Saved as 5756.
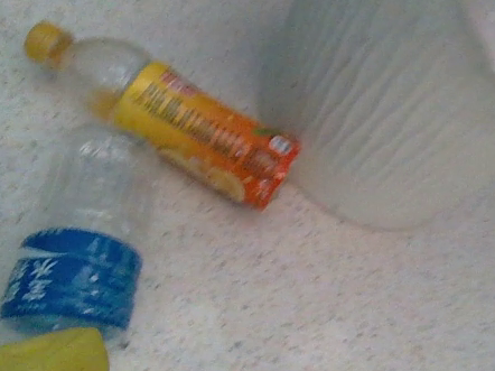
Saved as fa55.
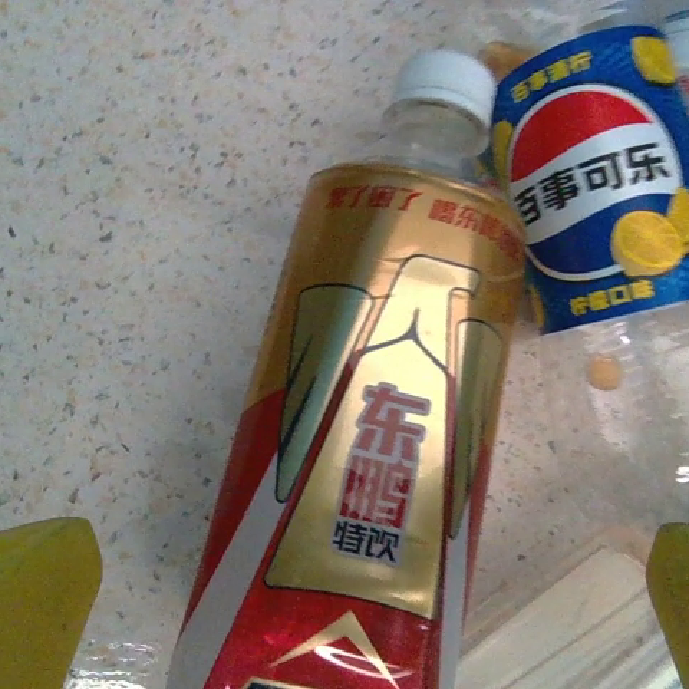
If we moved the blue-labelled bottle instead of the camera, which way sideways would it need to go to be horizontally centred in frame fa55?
left
